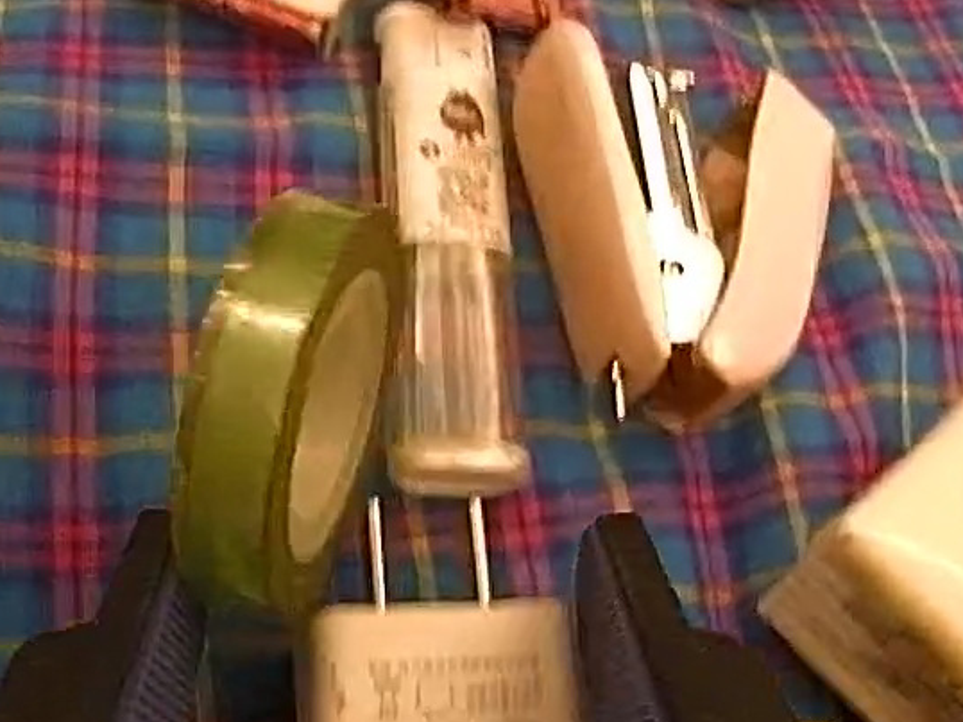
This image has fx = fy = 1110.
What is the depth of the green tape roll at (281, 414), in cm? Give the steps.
True span ≈ 4.2 cm
Edge pixels: (247, 612), (316, 196)
Span in pixels = √((316 − 247)² + (612 − 196)²) = 422 px
Depth = focal length × true span ÷ span in pixels = 1110 × 4.2 ÷ 422 = 11.0 cm
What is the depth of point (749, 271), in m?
0.150
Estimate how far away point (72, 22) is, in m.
0.176
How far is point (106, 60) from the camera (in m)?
0.173
